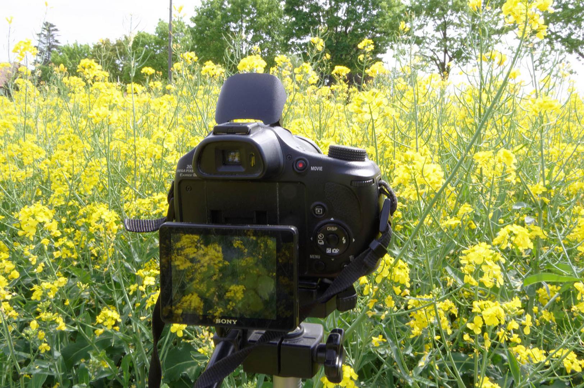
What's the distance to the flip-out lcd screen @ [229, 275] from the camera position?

Approx. 400 mm.

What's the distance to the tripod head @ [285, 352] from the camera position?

Approx. 420 mm.

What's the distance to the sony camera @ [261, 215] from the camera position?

Approx. 425 mm.

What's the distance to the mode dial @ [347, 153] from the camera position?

Approx. 425 mm.

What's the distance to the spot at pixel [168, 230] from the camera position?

Approx. 404 mm.

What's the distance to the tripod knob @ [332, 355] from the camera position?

Approx. 415 mm.

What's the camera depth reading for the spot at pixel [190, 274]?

Approx. 406 mm.

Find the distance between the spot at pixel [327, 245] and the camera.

Approx. 422 mm.

